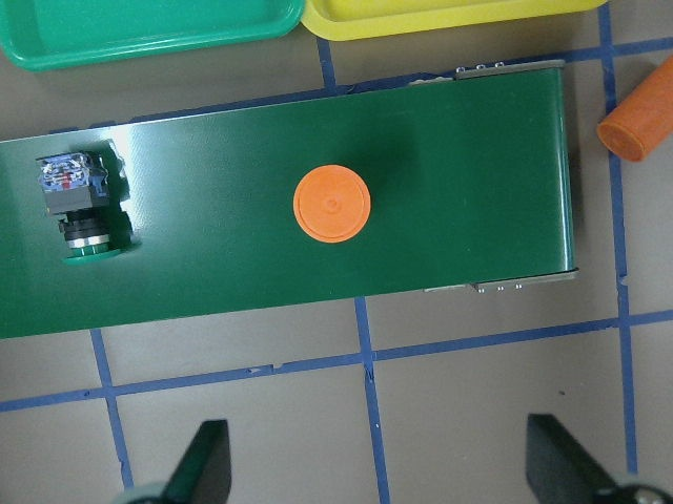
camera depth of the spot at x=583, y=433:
463mm
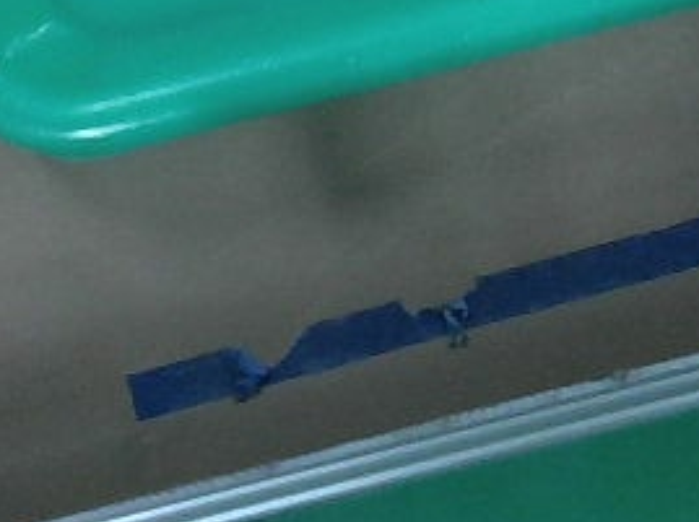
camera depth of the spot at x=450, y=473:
184mm
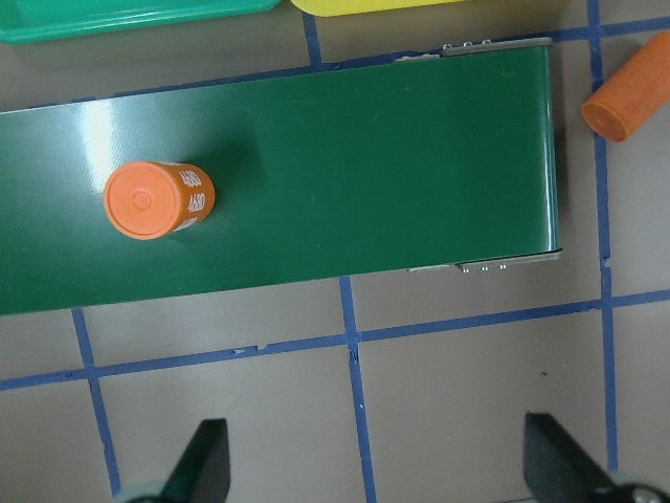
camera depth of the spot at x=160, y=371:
455mm
